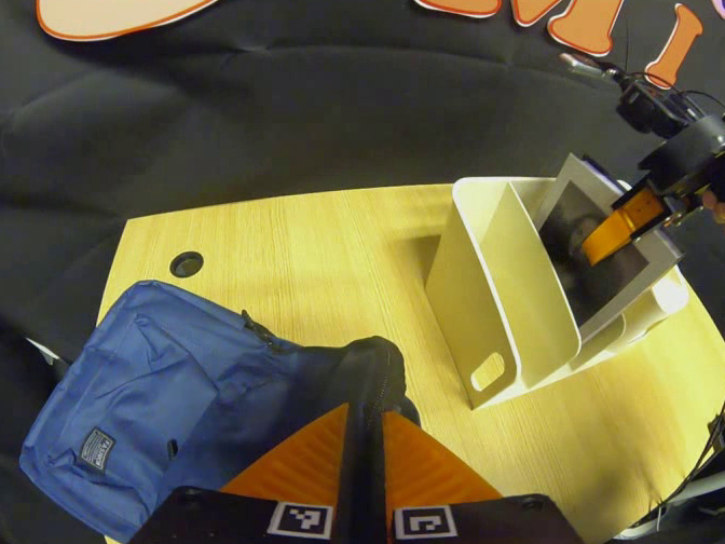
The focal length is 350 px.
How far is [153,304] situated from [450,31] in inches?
21.10

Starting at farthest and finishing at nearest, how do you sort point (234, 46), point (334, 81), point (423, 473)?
point (334, 81) > point (234, 46) > point (423, 473)

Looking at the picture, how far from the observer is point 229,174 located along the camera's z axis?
1.750 feet

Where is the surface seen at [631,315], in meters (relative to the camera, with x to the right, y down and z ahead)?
(0.379, 0.067, 0.374)

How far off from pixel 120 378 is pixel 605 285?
1.761ft

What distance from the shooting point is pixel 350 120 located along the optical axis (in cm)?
47.6

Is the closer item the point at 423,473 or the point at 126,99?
the point at 423,473

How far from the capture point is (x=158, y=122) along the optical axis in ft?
1.262

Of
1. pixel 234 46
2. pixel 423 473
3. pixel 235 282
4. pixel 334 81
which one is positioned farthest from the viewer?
pixel 235 282

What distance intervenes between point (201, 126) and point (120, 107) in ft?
0.430

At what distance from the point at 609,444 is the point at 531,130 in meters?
0.641

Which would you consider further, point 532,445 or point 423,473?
point 532,445

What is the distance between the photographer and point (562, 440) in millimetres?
373

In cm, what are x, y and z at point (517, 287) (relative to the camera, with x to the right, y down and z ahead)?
(21.0, 2.3, 43.4)

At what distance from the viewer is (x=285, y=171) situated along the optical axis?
1.831 feet

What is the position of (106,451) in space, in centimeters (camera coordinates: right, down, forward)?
(-25.3, 20.0, 22.5)

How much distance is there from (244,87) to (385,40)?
0.196 m

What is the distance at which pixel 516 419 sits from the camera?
0.397 meters

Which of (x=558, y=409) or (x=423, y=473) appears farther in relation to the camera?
(x=558, y=409)

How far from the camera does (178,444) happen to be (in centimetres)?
26.3

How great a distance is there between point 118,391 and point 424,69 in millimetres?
589

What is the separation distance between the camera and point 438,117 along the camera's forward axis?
500mm

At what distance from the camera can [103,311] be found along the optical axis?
453mm
